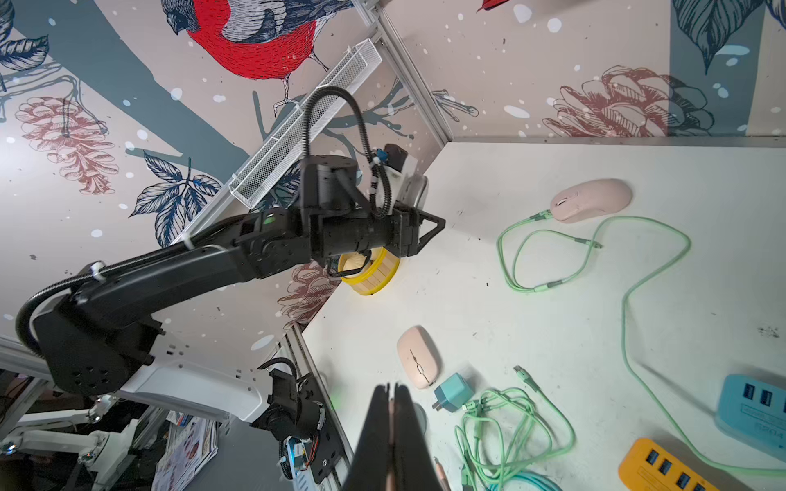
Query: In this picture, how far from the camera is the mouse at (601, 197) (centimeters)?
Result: 43.7
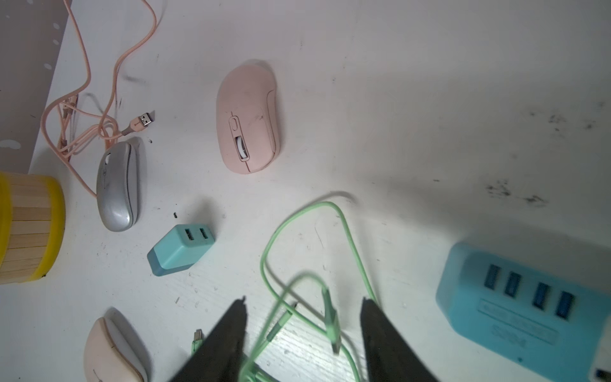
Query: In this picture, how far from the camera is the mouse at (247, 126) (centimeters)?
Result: 19.4
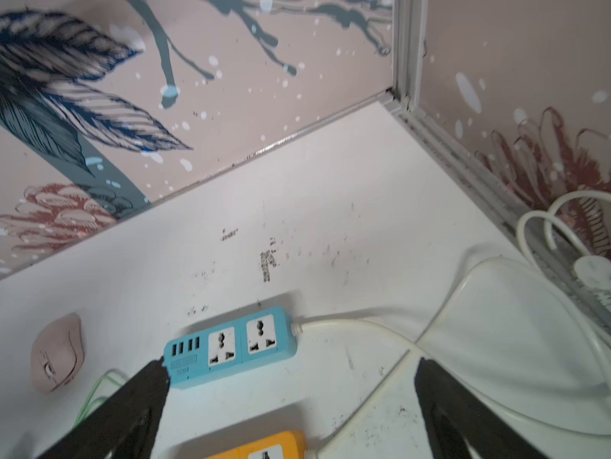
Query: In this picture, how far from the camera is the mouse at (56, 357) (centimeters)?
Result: 36.0
